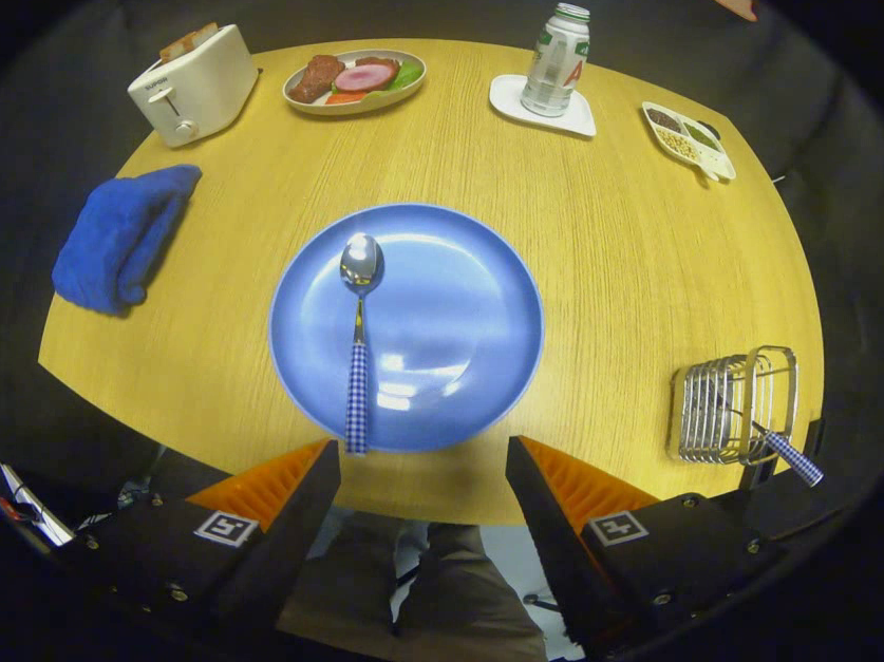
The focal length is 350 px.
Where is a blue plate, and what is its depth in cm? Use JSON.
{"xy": [474, 331], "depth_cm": 26.0}
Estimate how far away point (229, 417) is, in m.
0.244
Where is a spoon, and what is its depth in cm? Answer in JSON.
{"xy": [359, 331], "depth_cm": 24.4}
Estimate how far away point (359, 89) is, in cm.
35.4
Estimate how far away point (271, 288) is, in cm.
28.2
